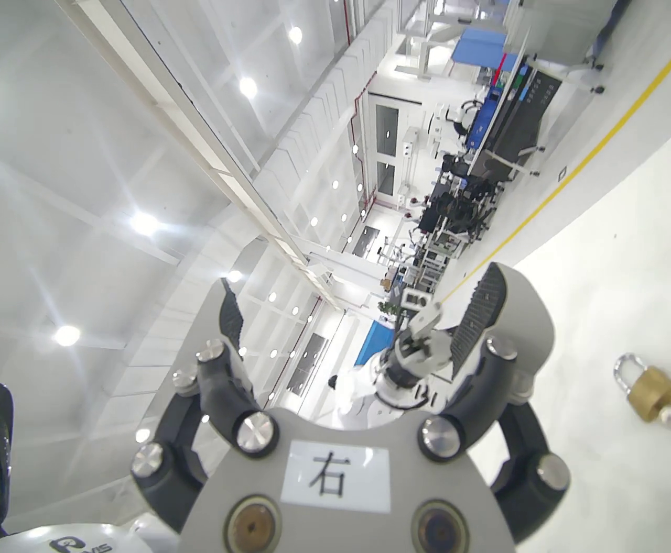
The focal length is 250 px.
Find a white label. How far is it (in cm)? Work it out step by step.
Position in the image: (325, 475)
Edge pixels: (286, 471), (389, 481)
Span in the image = √((389 − 286)² + (481 − 471)²) = 103 px
Real span ≈ 2.1 cm
Depth = focal length × real span / span in the image = 250 × 2.1 / 103 = 5.1 cm
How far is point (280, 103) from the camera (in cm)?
383.5
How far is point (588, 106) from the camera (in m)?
1.982
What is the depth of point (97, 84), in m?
2.100
